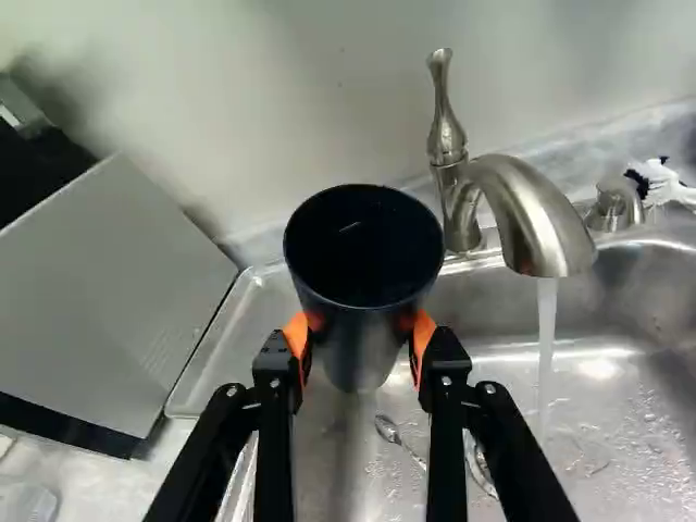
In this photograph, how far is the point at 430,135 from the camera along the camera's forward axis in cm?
31.7

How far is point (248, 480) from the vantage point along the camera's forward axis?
12.34 inches

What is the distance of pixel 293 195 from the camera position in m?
0.512

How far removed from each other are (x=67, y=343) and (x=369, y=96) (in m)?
0.520

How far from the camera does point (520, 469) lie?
8.8cm

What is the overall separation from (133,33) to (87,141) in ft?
0.799

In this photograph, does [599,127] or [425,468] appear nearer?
[599,127]

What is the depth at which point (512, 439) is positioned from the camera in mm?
98

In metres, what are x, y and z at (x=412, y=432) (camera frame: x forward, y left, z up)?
(0.468, -0.100, -0.289)

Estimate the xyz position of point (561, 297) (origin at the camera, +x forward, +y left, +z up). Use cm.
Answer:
(40.4, -32.0, -4.0)

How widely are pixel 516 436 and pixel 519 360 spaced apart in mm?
449

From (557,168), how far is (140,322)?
688 mm

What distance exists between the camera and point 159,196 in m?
0.460

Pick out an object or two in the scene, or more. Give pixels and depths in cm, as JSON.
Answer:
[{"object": "brushed metal faucet", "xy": [522, 212], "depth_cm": 17.2}, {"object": "black cup", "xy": [365, 248], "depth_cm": 14.5}, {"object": "spoon", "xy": [388, 429], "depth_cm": 47.9}]

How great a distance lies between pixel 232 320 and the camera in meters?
0.535

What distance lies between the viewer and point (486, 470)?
1.322 feet

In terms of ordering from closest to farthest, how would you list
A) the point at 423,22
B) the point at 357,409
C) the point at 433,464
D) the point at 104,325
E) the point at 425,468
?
the point at 433,464 < the point at 423,22 < the point at 104,325 < the point at 425,468 < the point at 357,409

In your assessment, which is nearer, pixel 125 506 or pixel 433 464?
pixel 433 464
